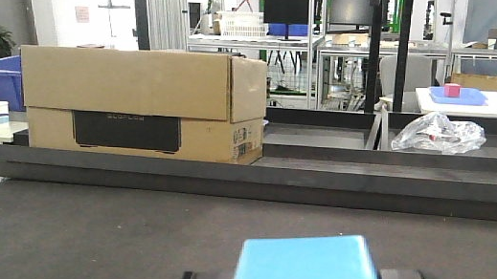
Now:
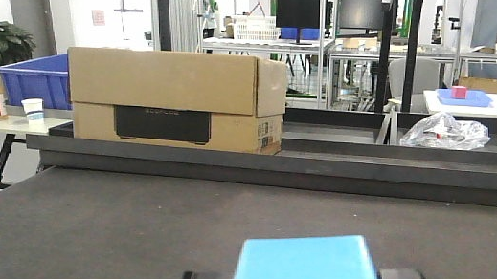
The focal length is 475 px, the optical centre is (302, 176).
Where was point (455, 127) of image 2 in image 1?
[449, 128]
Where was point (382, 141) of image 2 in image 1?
[372, 144]
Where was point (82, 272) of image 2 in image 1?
out of view
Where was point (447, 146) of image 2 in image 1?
[441, 148]
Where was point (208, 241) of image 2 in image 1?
[171, 268]
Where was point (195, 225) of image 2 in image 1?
[159, 248]
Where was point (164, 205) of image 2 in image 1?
[125, 224]
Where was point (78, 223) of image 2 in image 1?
[24, 247]
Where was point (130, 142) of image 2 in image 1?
[91, 152]
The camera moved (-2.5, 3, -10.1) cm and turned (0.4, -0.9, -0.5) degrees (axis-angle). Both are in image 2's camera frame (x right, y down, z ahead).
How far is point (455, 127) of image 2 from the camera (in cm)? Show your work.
In image 1: (449, 128)
Lens distortion: small
With the camera's turn undone = (449, 128) rotated by (-0.4, 0.9, 0.5) degrees = (458, 132)
Disparity in y = 132 - 127 = 5 px, too small to triangulate
Depth ≈ 162.8 cm
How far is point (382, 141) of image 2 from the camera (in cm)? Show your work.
In image 1: (372, 144)
Lens distortion: small
With the camera's turn undone = (372, 144) rotated by (-0.4, 0.9, 0.5) degrees = (380, 148)
Disparity in y = 148 - 141 = 7 px, too small to triangulate
Depth ≈ 152.8 cm
